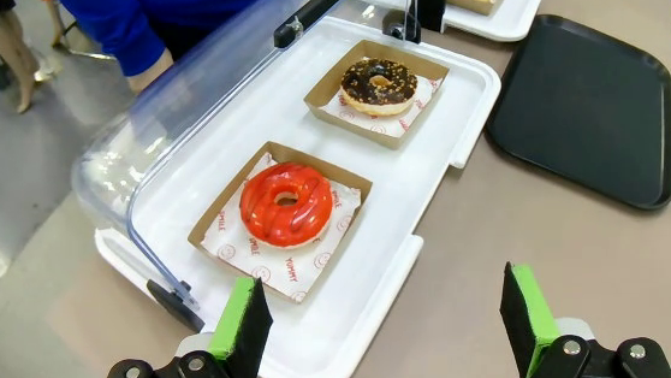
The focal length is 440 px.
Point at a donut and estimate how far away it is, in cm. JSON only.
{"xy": [294, 222], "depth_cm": 40.1}
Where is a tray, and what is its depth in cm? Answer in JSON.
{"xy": [582, 112], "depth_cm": 53.6}
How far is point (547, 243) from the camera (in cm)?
41.3
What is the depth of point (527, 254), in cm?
40.7
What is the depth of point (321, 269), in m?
0.401
